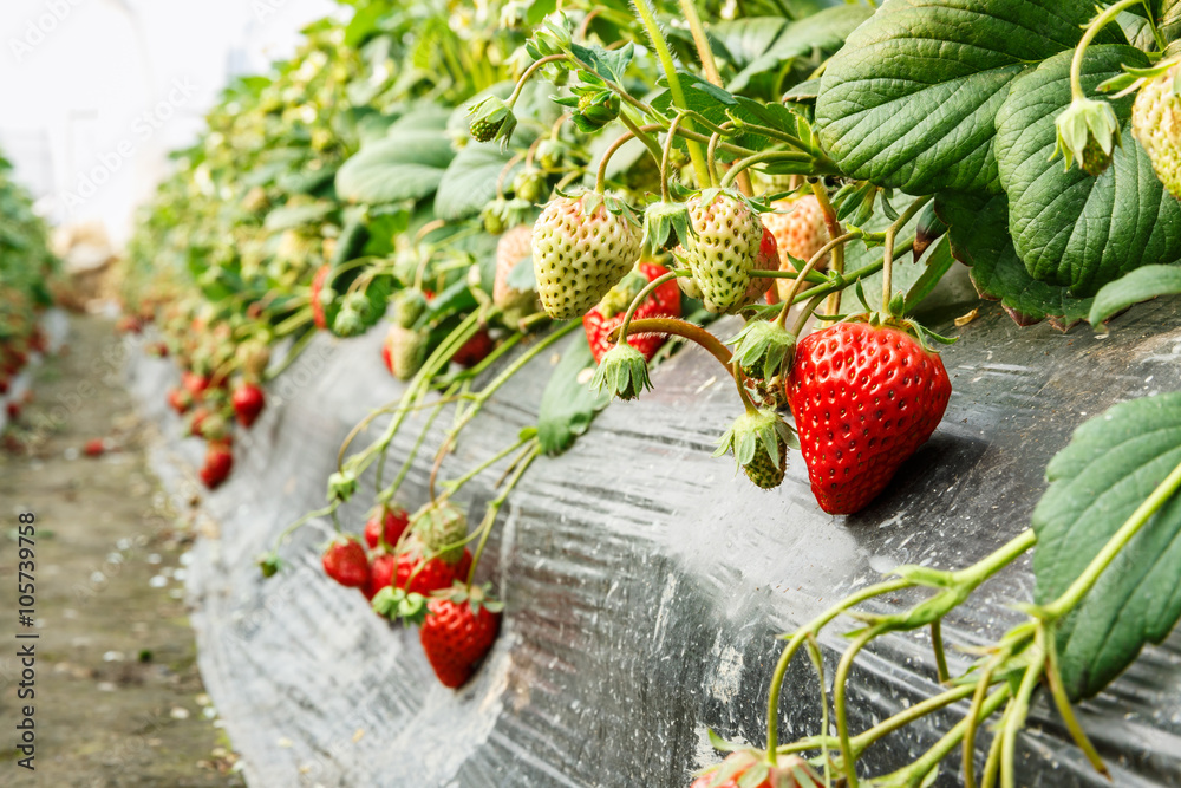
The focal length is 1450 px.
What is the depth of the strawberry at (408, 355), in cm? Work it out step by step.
Endpoints: (410, 328), (399, 379)
Actual size ≈ 2.3 cm
Size in the image = √((410 − 399)² + (379 − 328)²) = 52 px
Distance from the camera = focal length × actual size ÷ size in the image = 1450 × 2.3 ÷ 52 = 64.1 cm
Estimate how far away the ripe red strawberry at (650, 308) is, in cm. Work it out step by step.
Endpoints: (594, 359), (677, 281)
Actual size ≈ 3.4 cm
Size in the image = √((677 − 594)² + (359 − 281)²) = 114 px
Distance from the camera = focal length × actual size ÷ size in the image = 1450 × 3.4 ÷ 114 = 43.2 cm
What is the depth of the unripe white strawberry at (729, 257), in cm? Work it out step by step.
Endpoints: (721, 188), (721, 312)
Actual size ≈ 2.6 cm
Size in the image = 312 − 188 = 124 px
Distance from the camera = focal length × actual size ÷ size in the image = 1450 × 2.6 ÷ 124 = 30.4 cm
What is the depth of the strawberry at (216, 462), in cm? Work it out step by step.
Endpoints: (225, 441), (209, 489)
Actual size ≈ 7.6 cm
Size in the image = √((225 − 209)² + (489 − 441)²) = 51 px
Distance from the camera = focal length × actual size ÷ size in the image = 1450 × 7.6 ÷ 51 = 216.1 cm
